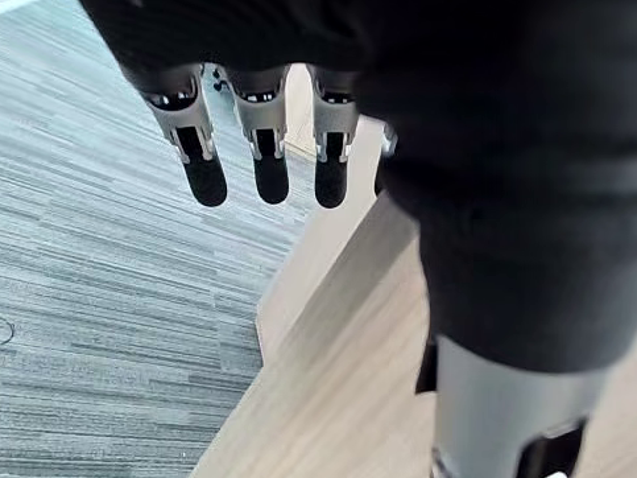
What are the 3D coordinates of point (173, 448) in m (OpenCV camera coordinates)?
(-0.281, 0.405, 0.744)

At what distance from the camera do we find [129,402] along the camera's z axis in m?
0.78

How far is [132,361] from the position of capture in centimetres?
86.7

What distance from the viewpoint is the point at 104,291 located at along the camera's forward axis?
3.273 feet

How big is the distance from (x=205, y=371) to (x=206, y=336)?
0.12 meters

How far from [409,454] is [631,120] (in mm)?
115

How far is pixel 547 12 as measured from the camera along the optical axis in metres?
0.04

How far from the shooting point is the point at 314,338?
0.338ft

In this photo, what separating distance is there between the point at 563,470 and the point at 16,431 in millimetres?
834

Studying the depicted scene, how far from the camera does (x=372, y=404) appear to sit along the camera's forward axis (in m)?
0.11

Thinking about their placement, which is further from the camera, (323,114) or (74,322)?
(74,322)

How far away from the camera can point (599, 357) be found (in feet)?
0.17

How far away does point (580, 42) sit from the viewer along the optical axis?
0.04 meters

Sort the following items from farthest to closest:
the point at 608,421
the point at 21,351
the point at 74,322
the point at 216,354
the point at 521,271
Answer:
the point at 216,354 > the point at 74,322 > the point at 21,351 > the point at 608,421 > the point at 521,271

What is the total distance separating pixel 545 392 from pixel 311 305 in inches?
2.43

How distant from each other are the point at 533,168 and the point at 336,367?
0.07 m

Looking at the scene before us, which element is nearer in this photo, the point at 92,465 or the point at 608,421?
the point at 608,421

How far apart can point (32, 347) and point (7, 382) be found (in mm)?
89

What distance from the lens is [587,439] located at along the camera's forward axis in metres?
0.19

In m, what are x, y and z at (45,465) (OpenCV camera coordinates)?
(-0.440, 0.364, 0.615)

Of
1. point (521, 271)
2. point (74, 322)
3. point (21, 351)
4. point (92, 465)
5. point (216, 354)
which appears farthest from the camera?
point (216, 354)

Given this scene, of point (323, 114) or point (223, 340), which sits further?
point (223, 340)

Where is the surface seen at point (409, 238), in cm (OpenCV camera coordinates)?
(1.9, 0.0, 8.4)
